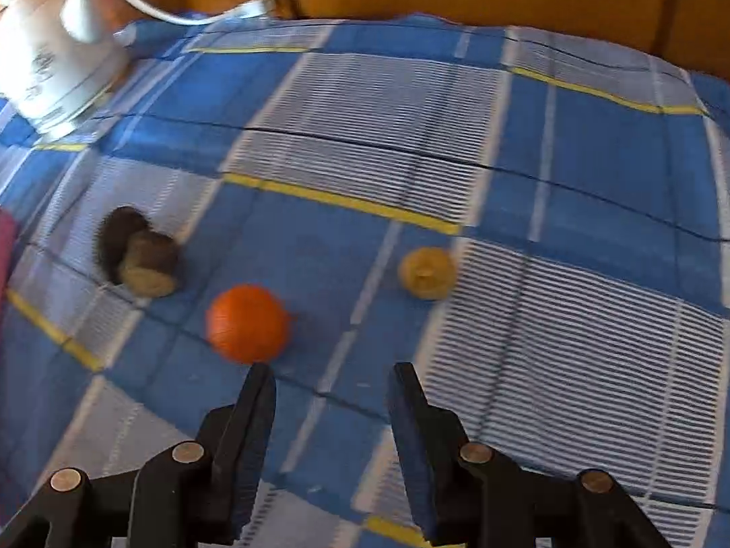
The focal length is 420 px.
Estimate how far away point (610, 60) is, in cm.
25.9
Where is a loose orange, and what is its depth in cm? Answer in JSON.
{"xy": [247, 322], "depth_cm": 18.7}
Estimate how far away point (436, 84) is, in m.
0.28
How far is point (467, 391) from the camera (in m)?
0.18
